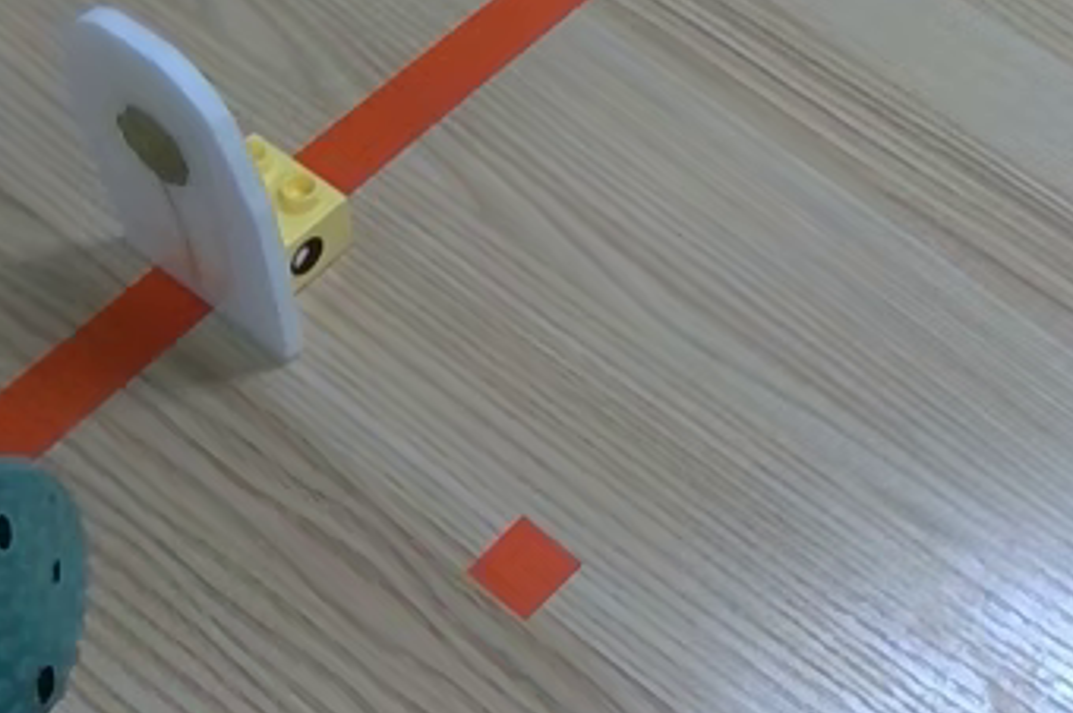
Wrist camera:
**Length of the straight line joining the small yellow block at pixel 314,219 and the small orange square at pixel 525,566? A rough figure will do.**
Around 101 millimeters.

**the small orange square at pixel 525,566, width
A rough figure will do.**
I'd estimate 19 millimeters.

